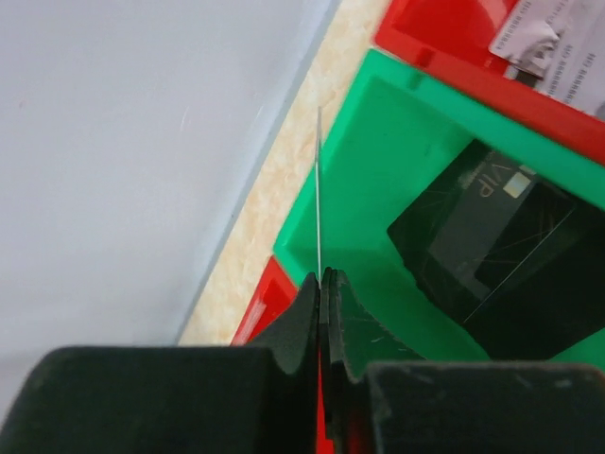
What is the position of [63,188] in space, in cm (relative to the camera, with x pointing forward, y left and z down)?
(33.1, 18.7, -3.0)

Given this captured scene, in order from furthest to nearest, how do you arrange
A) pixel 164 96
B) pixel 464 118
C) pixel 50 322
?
1. pixel 50 322
2. pixel 164 96
3. pixel 464 118

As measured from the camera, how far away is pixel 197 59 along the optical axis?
0.31 m

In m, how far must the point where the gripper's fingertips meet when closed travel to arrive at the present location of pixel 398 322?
0.08

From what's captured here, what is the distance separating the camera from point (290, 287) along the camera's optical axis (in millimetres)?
221

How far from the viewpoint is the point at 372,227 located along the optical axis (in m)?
0.25

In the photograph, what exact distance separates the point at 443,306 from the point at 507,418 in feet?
0.67

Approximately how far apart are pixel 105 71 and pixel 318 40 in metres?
0.16

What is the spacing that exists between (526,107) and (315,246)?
130 millimetres

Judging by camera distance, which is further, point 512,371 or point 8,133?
point 8,133

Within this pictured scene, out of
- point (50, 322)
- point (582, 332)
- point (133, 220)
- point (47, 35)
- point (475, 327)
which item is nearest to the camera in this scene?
point (582, 332)

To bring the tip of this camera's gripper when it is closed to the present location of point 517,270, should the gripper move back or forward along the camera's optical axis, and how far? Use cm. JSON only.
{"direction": "forward", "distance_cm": 4.3}

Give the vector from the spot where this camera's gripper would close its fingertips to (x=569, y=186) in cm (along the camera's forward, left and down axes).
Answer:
(-3.0, -7.2, -3.2)

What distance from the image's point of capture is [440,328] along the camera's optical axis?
0.21m

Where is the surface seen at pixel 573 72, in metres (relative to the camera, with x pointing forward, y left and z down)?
(0.173, -0.121, -0.069)

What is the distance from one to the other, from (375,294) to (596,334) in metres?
0.10

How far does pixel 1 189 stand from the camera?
308mm

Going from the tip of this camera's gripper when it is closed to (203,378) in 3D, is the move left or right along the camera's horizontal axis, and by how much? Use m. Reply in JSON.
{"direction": "left", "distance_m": 0.017}

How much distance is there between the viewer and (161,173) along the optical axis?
1.194 ft

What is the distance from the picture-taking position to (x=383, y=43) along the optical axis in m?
0.17

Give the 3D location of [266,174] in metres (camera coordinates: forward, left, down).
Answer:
(0.380, 0.033, -0.048)

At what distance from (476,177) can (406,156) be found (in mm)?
38

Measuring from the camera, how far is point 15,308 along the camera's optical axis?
15.16 inches

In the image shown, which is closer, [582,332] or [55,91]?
[582,332]

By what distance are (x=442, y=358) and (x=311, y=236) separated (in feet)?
0.30

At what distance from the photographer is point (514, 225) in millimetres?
194

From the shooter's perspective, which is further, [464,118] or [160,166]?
[160,166]
